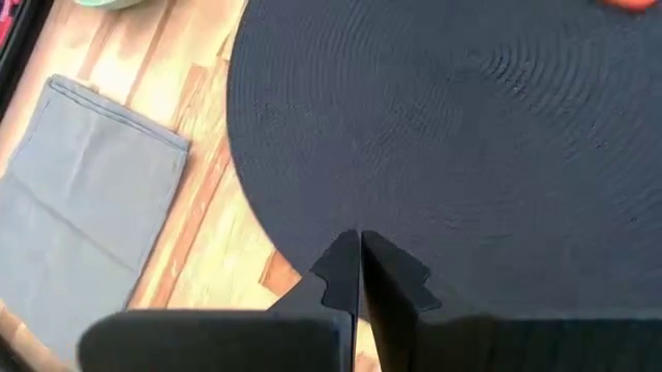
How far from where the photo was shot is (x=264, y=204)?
26.7cm

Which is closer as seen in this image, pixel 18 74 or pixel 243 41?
pixel 243 41

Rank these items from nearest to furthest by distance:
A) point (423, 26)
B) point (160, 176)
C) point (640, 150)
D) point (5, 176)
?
point (640, 150), point (423, 26), point (160, 176), point (5, 176)

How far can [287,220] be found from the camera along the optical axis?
258 mm

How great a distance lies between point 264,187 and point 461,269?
157 mm

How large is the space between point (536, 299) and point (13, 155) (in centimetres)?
53.5

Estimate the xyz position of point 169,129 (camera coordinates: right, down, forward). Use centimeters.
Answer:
(-15.5, -5.5, 31.3)

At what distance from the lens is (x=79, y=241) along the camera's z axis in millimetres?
330

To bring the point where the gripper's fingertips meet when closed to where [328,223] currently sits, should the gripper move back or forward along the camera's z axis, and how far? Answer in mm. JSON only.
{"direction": "forward", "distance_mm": 137}

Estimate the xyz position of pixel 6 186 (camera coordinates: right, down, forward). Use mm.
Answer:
(-376, -2, 381)

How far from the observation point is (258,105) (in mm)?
282

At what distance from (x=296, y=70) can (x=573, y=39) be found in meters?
0.194

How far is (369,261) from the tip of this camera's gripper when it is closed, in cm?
2.2

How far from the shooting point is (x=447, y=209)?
22.1 cm

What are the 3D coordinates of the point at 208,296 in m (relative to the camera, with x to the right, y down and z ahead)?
(-0.103, 0.088, 0.274)

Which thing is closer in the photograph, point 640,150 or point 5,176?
point 640,150

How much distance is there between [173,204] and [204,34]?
0.162 meters

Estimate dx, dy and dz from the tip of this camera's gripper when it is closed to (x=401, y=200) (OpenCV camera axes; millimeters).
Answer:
(37, -11, 122)

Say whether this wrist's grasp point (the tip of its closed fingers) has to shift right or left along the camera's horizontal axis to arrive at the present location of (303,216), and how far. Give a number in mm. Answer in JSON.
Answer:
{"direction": "left", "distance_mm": 33}

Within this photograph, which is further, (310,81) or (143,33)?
(143,33)

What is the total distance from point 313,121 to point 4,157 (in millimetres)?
395

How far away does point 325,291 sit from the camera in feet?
0.211

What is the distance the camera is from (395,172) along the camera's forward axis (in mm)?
236

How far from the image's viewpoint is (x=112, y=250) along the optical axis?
12.36 inches

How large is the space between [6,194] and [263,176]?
0.335 m

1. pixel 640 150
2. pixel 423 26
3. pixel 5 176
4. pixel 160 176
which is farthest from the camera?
pixel 5 176

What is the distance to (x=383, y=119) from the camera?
0.802 feet
